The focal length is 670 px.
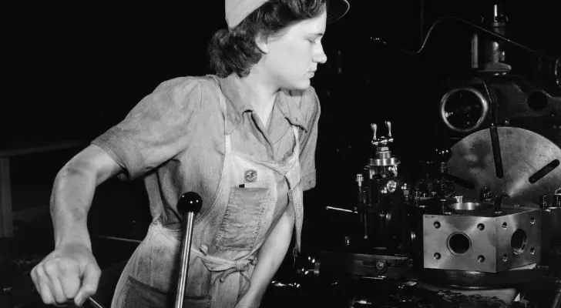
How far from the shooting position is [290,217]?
7.09ft

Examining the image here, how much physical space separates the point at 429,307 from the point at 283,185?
0.62 m

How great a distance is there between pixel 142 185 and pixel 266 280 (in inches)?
21.1

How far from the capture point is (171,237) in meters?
1.91

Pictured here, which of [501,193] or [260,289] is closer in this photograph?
[260,289]

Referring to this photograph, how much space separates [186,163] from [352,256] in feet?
3.17

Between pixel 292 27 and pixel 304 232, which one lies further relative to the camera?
pixel 304 232

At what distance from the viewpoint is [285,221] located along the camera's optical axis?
2.15 metres

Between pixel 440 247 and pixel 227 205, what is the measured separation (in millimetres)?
847

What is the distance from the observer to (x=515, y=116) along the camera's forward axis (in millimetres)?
3139

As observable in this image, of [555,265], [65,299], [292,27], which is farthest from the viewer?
[555,265]

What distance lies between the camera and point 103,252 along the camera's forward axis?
384cm

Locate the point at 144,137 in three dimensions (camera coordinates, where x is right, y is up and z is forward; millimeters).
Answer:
(-346, 42, 1712)

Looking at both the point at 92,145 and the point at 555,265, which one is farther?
the point at 555,265

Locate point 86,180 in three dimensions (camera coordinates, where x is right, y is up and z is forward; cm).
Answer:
(-44, -6, 152)

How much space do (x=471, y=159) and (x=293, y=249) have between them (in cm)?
103

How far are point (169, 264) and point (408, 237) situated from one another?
3.36 ft

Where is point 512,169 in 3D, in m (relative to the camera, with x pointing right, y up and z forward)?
(0.96, -0.06, 2.79)

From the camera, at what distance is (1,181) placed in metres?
4.32

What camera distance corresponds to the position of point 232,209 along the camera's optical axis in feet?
6.29

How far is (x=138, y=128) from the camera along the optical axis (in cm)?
171

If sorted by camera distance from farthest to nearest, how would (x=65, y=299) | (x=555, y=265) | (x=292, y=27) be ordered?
(x=555, y=265) → (x=292, y=27) → (x=65, y=299)

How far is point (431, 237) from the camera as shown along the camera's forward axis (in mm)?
2346
